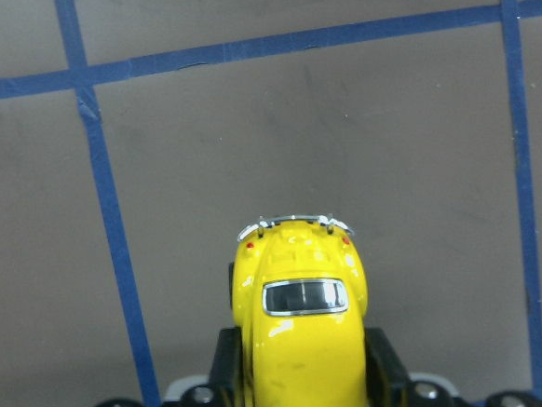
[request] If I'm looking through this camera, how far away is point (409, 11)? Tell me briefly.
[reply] The image puts point (409, 11) at a depth of 235mm.
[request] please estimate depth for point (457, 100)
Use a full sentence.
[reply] The distance from the camera to point (457, 100) comes out to 244mm.
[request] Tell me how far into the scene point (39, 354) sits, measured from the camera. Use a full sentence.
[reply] Relative to the camera, point (39, 354) sits at a depth of 246mm.
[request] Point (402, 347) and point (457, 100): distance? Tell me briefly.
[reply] The Euclidean distance from point (402, 347) to point (457, 100) measures 150mm.
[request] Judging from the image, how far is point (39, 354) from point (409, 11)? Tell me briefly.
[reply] Point (39, 354) and point (409, 11) are 283mm apart.
